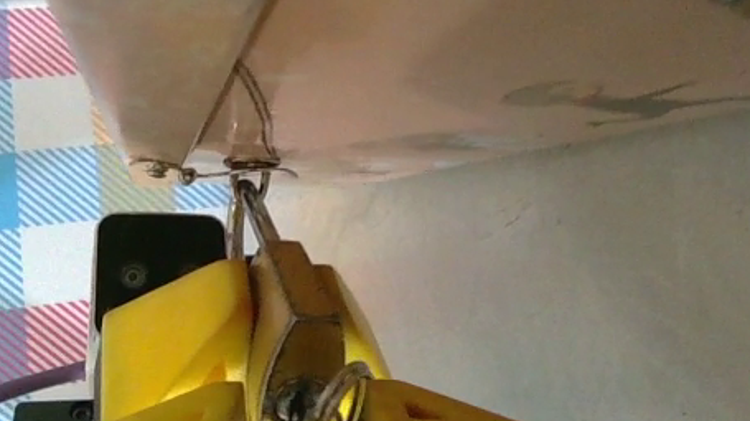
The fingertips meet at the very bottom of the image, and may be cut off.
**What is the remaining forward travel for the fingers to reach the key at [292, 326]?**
0.007 m

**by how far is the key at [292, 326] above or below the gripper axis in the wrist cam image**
0.011 m up

